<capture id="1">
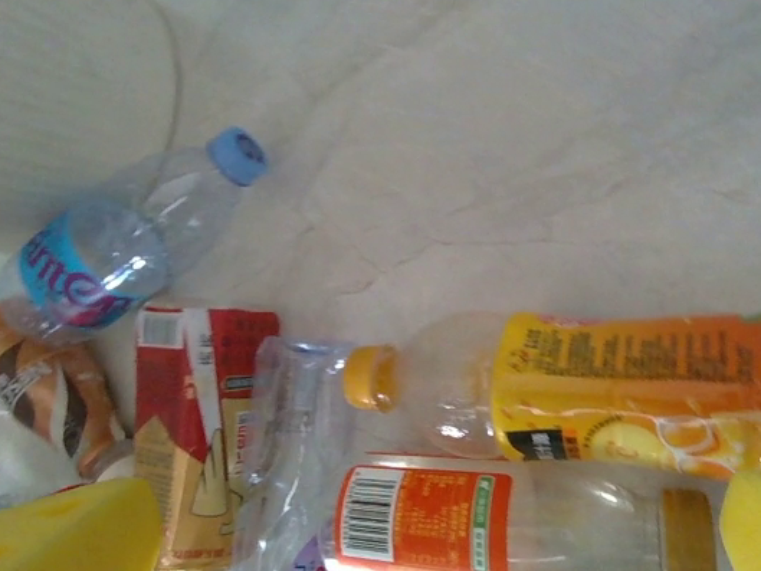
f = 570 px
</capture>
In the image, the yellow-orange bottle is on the right.
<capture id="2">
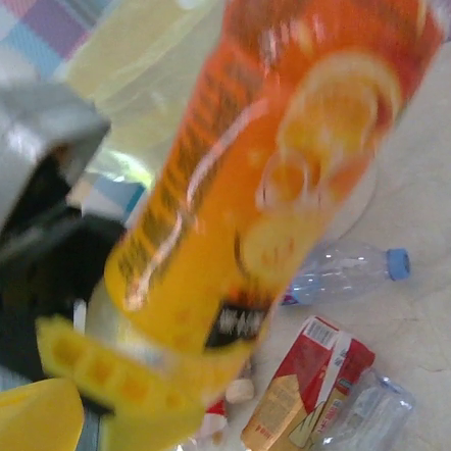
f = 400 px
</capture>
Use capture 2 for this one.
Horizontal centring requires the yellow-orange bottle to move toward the left.
